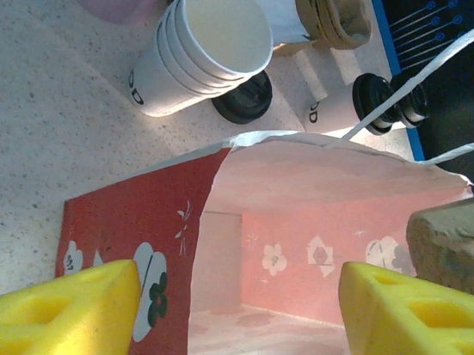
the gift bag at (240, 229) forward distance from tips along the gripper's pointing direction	26.5 cm
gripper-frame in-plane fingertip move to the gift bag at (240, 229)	right: 0.2 cm, then down: 20.1 cm
